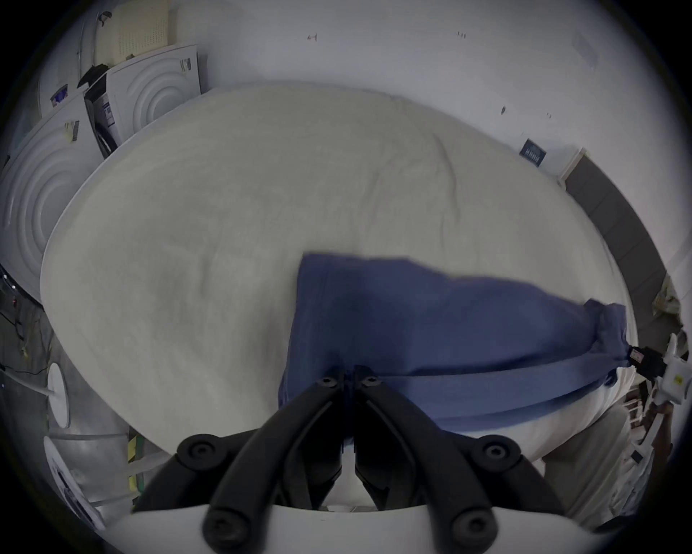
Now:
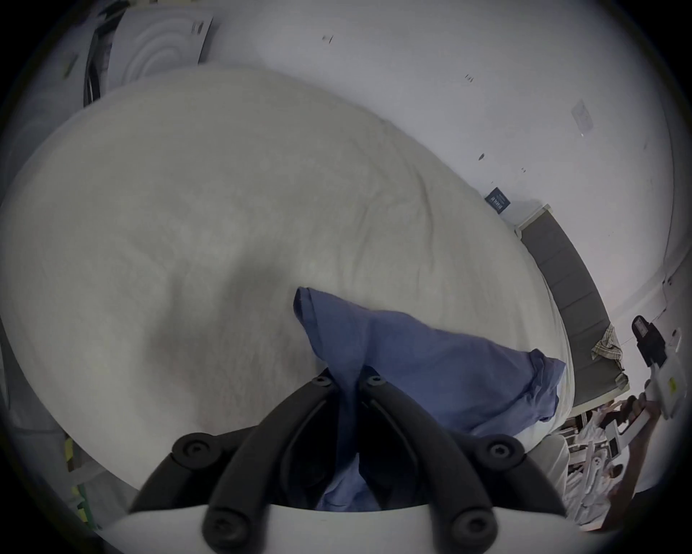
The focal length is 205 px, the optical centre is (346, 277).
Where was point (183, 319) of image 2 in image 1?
[213, 291]
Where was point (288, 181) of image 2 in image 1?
[298, 167]
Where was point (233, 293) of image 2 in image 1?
[253, 263]
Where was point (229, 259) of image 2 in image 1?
[249, 238]
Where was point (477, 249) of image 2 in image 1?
[514, 199]
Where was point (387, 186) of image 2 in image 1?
[399, 151]
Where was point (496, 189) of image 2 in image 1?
[528, 141]
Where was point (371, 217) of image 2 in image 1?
[384, 181]
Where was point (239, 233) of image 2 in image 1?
[257, 216]
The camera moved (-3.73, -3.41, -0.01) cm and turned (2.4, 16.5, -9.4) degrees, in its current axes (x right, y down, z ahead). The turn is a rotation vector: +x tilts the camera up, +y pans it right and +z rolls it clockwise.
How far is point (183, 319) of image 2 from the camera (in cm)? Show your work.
Same point in image 1: (213, 291)
Lens distortion: too large to triangulate
Depth by eye ≈ 11.1 cm
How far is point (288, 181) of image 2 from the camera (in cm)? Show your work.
Same point in image 1: (298, 167)
Lens distortion: too large to triangulate
Depth by eye ≈ 22.1 cm
